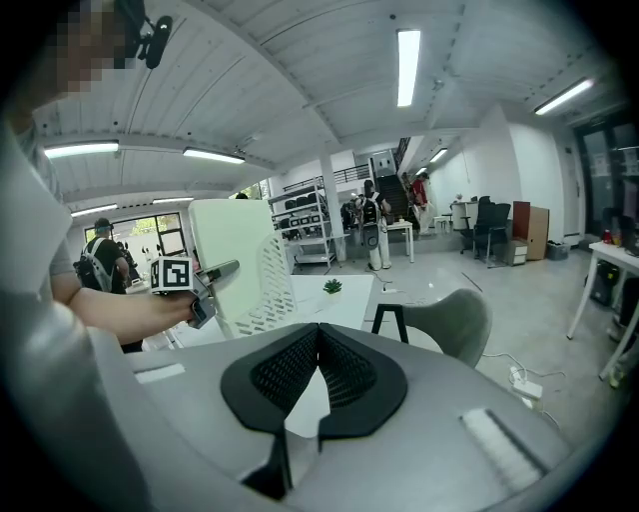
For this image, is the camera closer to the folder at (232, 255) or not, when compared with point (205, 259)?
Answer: No.
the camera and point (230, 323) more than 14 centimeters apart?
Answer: Yes.
